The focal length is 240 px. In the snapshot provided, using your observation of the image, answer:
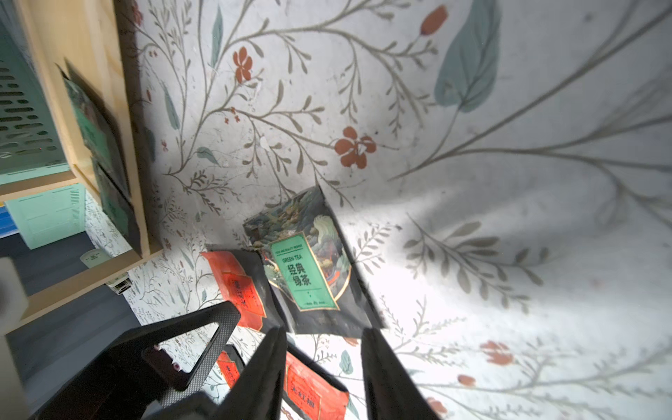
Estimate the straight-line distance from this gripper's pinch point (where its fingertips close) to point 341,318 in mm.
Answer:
58

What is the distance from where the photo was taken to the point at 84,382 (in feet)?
0.459

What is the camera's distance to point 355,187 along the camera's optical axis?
118mm

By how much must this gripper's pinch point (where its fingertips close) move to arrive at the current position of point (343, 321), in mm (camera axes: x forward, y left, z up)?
(55, -11, -19)

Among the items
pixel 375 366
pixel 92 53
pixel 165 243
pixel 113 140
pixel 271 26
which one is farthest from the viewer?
pixel 165 243

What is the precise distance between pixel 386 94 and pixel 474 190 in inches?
1.94

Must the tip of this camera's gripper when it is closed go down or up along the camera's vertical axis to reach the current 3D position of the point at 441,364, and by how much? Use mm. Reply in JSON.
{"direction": "down", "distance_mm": 29}

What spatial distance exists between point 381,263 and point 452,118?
7.2 centimetres

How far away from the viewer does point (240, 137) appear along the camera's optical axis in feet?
0.496

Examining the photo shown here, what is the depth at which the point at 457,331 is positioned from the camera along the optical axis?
0.115m

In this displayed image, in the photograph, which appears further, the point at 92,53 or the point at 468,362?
the point at 92,53

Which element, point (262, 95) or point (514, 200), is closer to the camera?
point (514, 200)

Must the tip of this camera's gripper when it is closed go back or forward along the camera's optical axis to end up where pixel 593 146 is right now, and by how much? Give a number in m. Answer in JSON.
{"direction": "back", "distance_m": 0.026}

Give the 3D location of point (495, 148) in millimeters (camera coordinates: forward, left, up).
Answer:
(82, -59, 19)

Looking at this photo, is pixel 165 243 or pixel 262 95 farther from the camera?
pixel 165 243

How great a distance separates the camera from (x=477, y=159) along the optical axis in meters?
0.086

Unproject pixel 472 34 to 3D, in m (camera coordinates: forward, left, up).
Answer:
(0.076, -0.047, 0.051)

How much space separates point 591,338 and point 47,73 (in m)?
0.462

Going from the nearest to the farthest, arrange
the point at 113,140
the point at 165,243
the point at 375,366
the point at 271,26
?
1. the point at 375,366
2. the point at 271,26
3. the point at 113,140
4. the point at 165,243

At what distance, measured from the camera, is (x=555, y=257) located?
8.4 centimetres

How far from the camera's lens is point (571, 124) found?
0.070m

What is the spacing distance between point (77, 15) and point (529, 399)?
34.8cm

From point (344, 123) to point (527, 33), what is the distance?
6.6cm

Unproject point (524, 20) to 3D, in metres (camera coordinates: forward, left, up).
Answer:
(0.068, -0.058, 0.050)

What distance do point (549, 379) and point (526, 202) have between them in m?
0.074

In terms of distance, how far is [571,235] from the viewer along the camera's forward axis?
0.079 meters

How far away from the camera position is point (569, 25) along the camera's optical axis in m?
0.064
